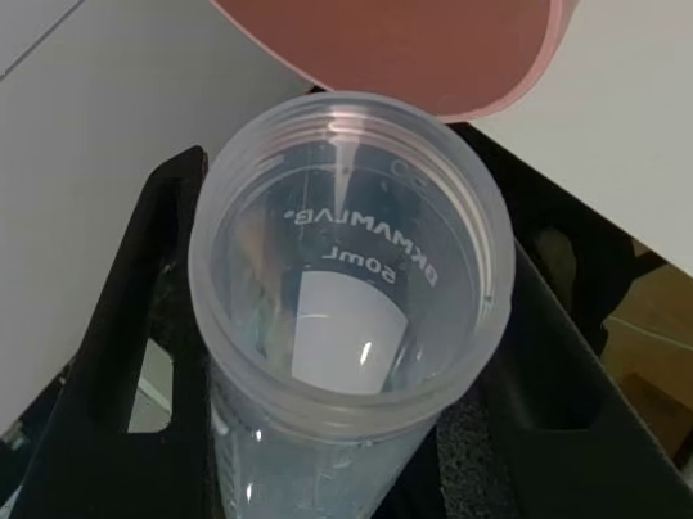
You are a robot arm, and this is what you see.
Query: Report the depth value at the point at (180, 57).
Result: ~51.4cm
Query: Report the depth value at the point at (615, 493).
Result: ~7.6cm
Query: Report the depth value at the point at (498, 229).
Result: ~8.9cm
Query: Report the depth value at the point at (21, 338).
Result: ~55.1cm
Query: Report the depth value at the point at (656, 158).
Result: ~33.5cm
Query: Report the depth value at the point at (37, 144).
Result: ~43.6cm
